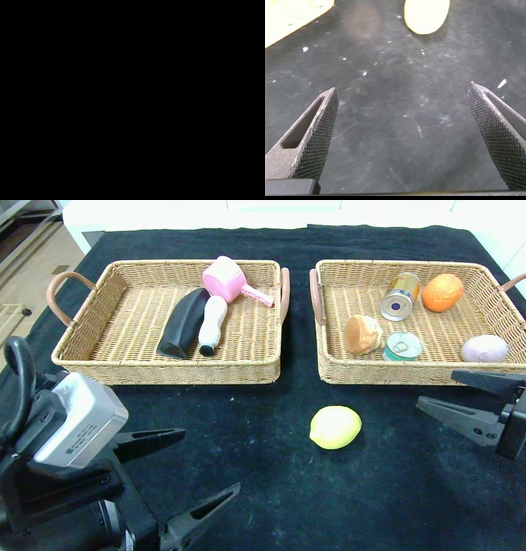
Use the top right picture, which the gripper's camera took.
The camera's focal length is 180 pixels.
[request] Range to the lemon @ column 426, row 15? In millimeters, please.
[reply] Roughly 267 millimeters.
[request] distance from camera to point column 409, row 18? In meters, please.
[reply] That's 0.274 meters.
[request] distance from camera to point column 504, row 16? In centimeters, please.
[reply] Depth: 34.7 centimeters.
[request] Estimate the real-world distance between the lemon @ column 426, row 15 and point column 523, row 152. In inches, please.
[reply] The distance is about 9.6 inches.
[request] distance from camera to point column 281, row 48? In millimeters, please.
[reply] The camera is 240 millimeters from point column 281, row 48.
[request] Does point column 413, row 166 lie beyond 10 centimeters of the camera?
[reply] yes
